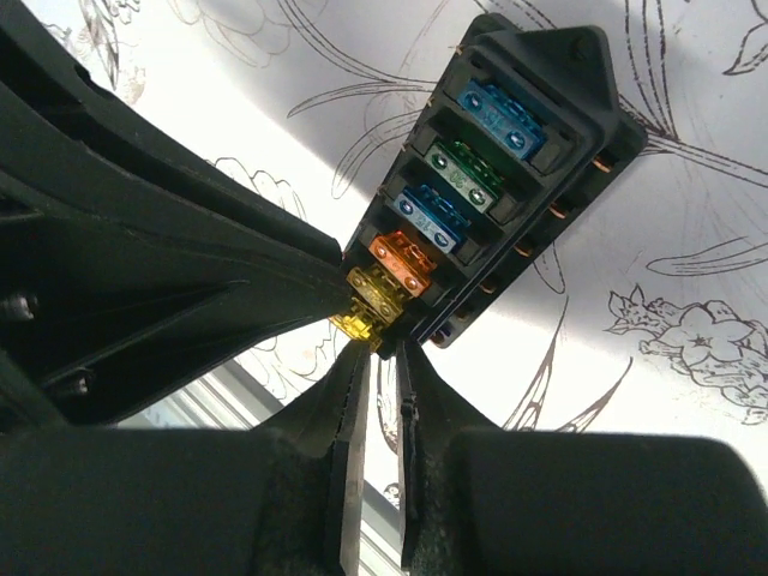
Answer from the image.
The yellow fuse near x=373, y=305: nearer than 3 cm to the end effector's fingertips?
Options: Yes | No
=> Yes
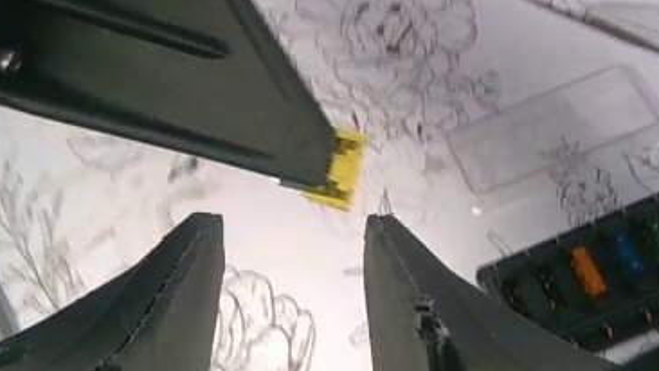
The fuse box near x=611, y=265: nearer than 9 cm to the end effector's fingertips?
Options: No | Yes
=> No
